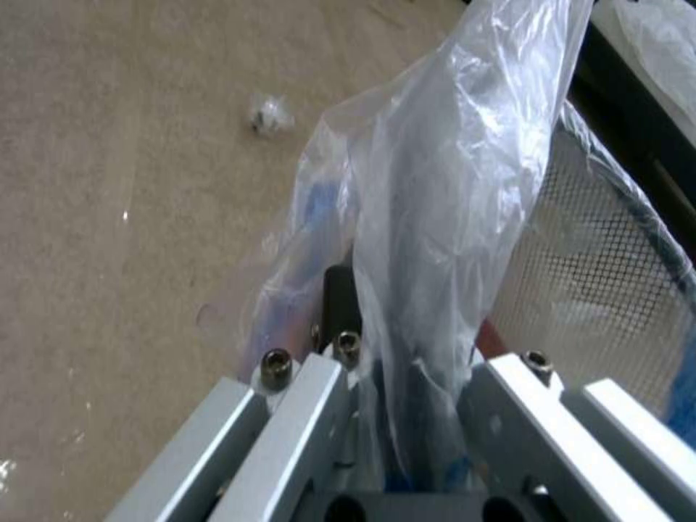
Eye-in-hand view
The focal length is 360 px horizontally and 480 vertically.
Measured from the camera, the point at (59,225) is 0.489 m away.
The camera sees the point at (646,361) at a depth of 0.179 m.
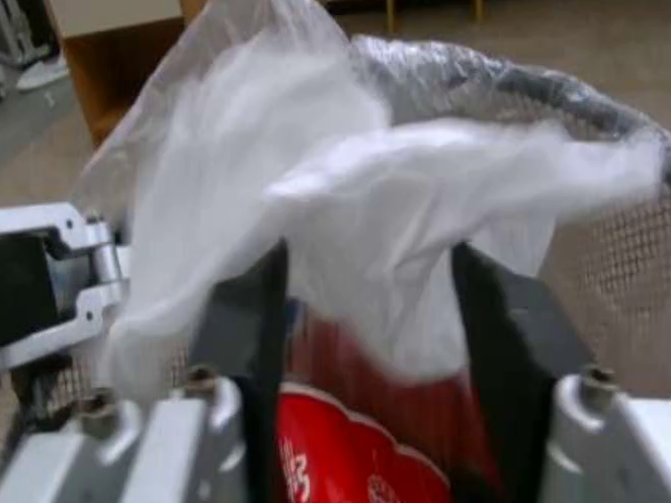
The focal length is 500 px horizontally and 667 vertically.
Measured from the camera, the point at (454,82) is 0.212 m away.
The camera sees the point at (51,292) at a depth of 0.164 m.
